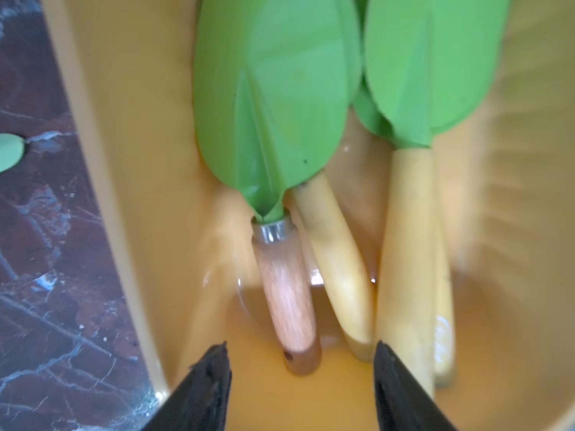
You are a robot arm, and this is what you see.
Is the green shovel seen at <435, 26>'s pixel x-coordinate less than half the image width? No
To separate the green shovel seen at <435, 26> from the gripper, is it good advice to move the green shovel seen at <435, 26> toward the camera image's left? No
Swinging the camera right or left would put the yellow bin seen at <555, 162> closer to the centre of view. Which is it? Right
